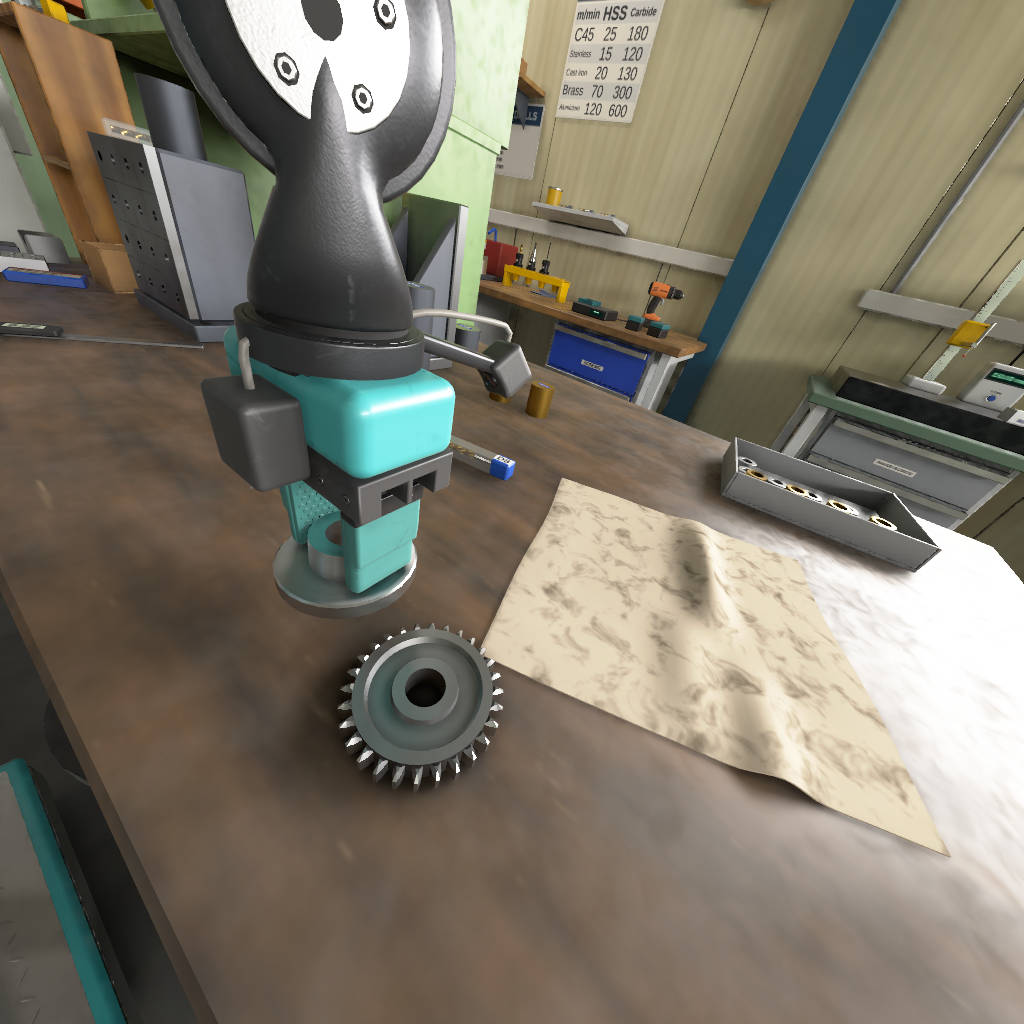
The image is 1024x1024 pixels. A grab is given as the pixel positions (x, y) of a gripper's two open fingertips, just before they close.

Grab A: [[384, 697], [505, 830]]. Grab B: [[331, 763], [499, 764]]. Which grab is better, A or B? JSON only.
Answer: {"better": "B", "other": "finger_hits_object"}

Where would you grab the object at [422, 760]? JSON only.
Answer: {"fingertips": [[334, 762], [426, 624]]}

